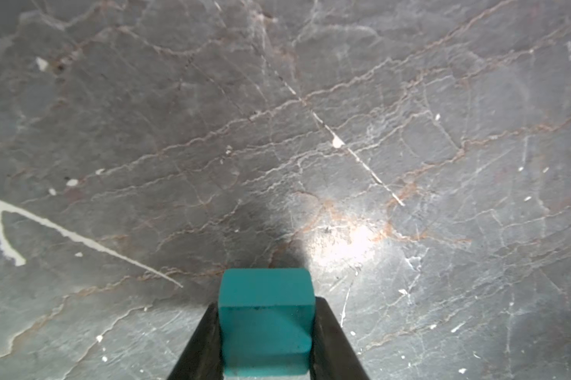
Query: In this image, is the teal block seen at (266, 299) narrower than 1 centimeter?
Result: no
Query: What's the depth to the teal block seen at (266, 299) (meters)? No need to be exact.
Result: 0.08 meters
